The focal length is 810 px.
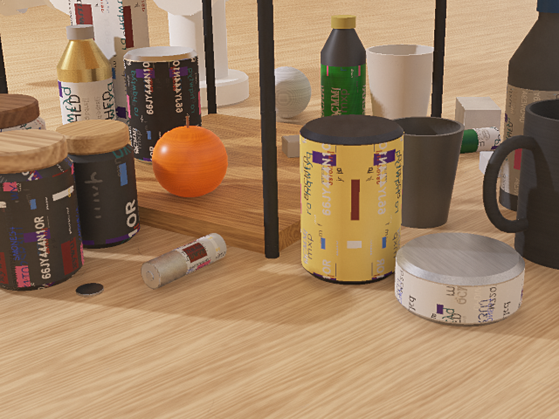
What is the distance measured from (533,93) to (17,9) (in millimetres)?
837

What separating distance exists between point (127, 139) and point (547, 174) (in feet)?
1.063

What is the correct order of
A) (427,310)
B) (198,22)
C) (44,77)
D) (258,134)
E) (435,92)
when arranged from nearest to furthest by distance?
1. (427,310)
2. (435,92)
3. (258,134)
4. (198,22)
5. (44,77)

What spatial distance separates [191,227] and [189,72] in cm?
19.4

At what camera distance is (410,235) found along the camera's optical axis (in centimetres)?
67.4

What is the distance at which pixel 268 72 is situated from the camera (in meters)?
0.584

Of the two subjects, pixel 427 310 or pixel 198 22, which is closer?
pixel 427 310

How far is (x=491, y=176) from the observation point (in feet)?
1.942

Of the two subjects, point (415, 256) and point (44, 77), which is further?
point (44, 77)

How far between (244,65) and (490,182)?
935 millimetres

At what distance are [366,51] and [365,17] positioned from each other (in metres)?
1.207

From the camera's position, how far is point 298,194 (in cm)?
72.7

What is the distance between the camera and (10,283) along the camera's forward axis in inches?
22.87

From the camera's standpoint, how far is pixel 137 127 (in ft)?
2.668

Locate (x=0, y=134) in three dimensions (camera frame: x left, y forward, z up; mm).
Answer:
(205, 599, 55)

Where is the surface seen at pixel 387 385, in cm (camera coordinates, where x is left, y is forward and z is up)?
(-6.1, 46.0, -10.0)

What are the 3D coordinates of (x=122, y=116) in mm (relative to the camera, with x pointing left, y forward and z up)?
(183, 949, 109)

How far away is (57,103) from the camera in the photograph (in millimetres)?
1195

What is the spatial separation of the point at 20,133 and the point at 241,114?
0.522 m

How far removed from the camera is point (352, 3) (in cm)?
246.2

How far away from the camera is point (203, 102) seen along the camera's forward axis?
1129 millimetres

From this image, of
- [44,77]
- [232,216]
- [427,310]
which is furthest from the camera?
[44,77]
